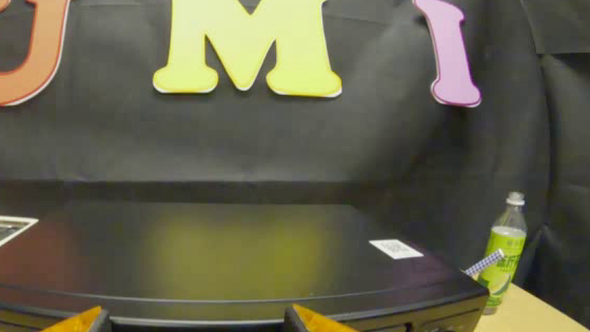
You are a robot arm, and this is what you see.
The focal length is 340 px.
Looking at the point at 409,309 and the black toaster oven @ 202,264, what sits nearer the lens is the point at 409,309.
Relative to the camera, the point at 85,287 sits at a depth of 13.7 cm.
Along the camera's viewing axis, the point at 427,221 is 68.4 cm out.
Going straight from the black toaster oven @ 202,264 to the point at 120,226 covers 10.2 cm.
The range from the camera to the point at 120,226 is 24.5 cm.
